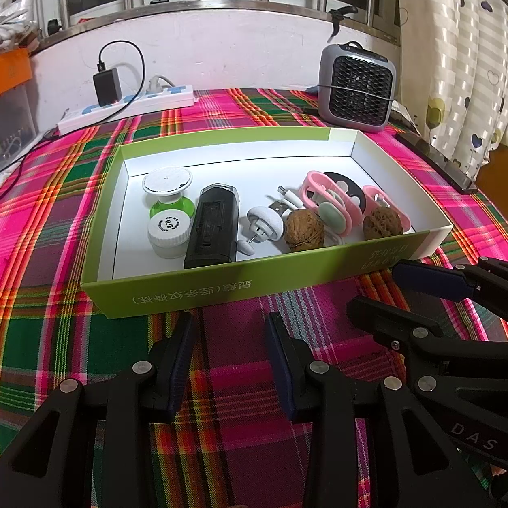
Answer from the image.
If a horizontal line swept up the image from its bottom edge, which would it touch first, the white power strip or the round white cap at (x=169, y=227)? Answer: the round white cap
If this image loads line by line from the top down, which of the round white cap at (x=169, y=227) or the white power strip appears on screen first? Answer: the white power strip
If the camera moved only as far as the white power strip is away, would it still fall short of the round white cap at (x=169, y=227)? Answer: no
